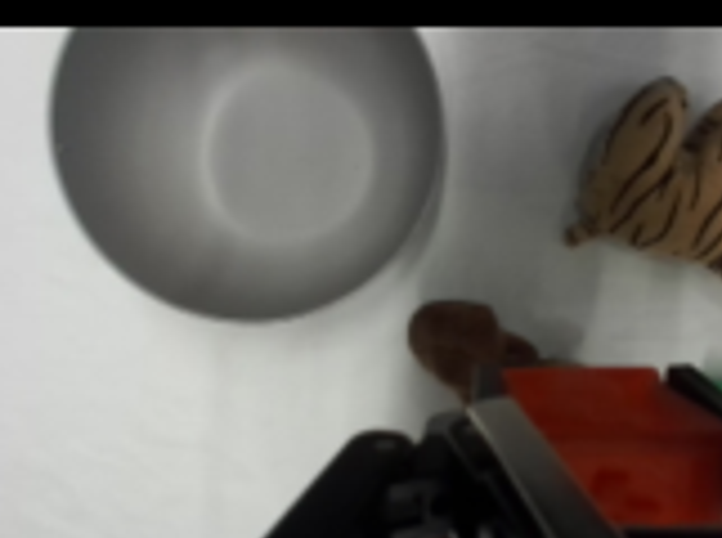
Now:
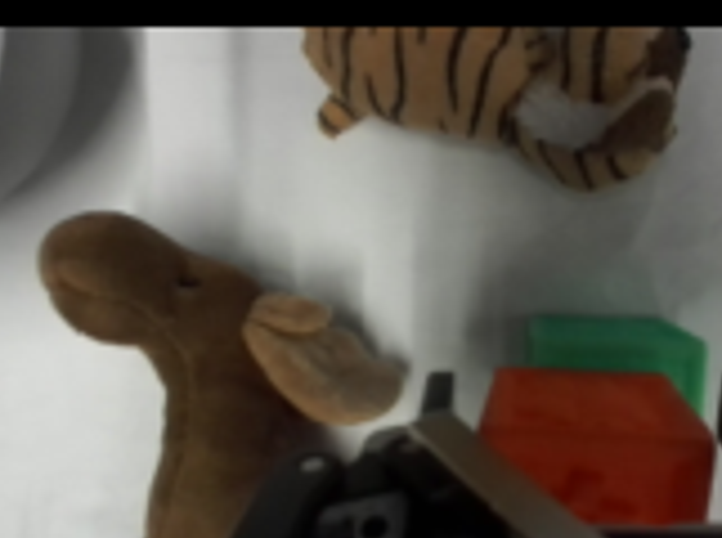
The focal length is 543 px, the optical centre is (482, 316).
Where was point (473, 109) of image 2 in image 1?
[706, 248]
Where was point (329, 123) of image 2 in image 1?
[573, 238]
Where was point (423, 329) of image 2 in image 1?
hidden
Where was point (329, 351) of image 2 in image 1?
hidden
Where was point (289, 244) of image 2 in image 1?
[531, 318]
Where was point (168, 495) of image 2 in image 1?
hidden
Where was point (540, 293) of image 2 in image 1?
[707, 363]
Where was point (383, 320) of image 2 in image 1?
hidden
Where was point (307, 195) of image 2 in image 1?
[548, 284]
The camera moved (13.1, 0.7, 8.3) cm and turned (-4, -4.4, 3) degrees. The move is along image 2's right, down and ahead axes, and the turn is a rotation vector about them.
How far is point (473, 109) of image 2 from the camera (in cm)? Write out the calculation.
In image 1: (706, 248)
Lens distortion: small
With the camera's turn undone = (706, 248) rotated by (4, 4.4, -3) degrees = (755, 193)
Disparity in x = 755 - 473 = 282 px
Pixels from centre = 755 - 482 = 273 px
Depth = (focal length · move right - pixels from centre · move ahead) / disparity = (543 · 13.1 - 273 · 8.3) / 282 = (7113.3 - 2265.9) / 282 = 4847.4 / 282 = 17.2 cm
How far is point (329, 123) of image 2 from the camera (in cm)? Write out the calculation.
In image 1: (573, 238)
Lens distortion: small
With the camera's turn undone = (573, 238) rotated by (4, 4.4, -3) degrees = (613, 191)
Disparity in x = 613 - 329 = 284 px
Pixels from centre = 613 - 482 = 131 px
Depth = (focal length · move right - pixels from centre · move ahead) / disparity = (543 · 13.1 - 131 · 8.3) / 284 = (7113.3 - 1087.3) / 284 = 6026 / 284 = 21.2 cm
